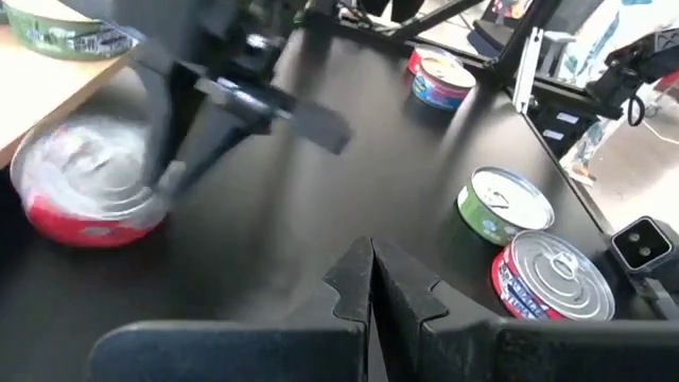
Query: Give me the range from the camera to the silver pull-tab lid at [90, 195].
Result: around 21.0 cm
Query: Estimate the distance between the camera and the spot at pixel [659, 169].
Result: around 315.2 cm
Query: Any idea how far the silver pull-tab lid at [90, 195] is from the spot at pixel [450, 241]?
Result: around 28.6 cm
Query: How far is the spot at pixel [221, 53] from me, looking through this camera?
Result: around 16.0 cm
